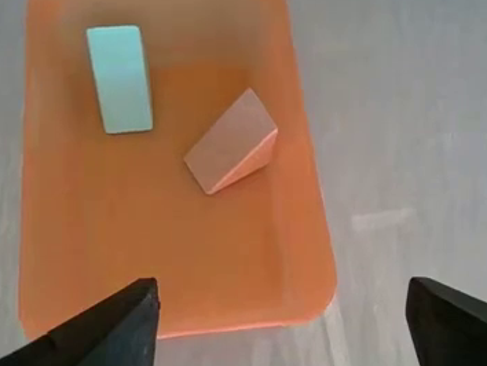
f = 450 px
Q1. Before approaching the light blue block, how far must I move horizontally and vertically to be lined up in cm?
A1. 7.7 cm to the left and 4.7 cm up.

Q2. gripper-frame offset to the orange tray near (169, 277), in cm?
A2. 4.7 cm to the left, 5.6 cm down and 12.5 cm forward.

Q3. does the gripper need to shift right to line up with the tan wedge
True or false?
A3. False.

